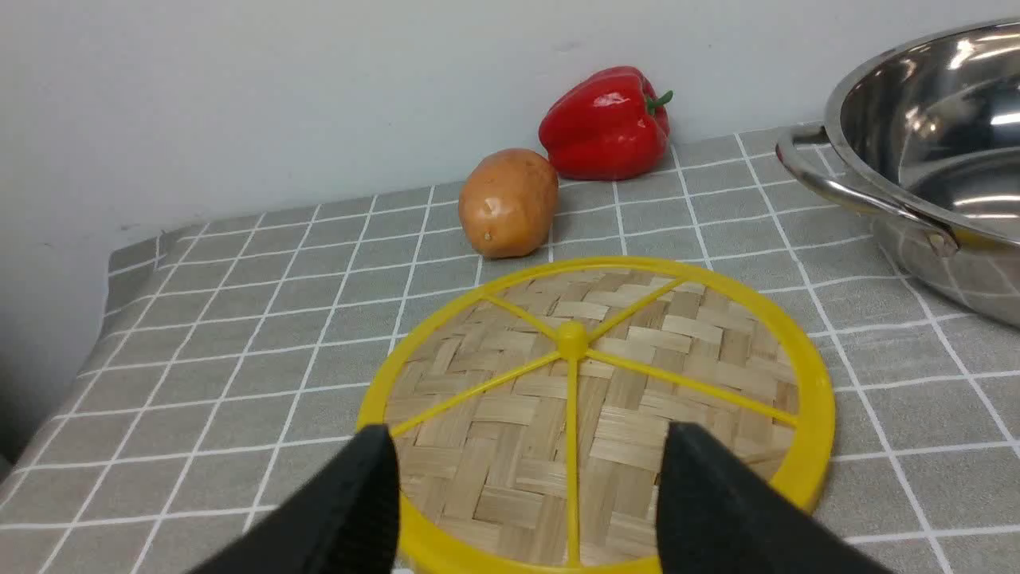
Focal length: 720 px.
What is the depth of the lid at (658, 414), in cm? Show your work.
Actual size ≈ 21.5 cm
Edge pixels: (361, 414), (833, 414)
Apparent size = 833 − 361 = 472 px
Depth = focal length × actual size ÷ apparent size = 720 × 21.5 ÷ 472 = 32.8 cm
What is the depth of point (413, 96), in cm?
55.1
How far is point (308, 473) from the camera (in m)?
0.354
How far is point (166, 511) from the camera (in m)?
0.351
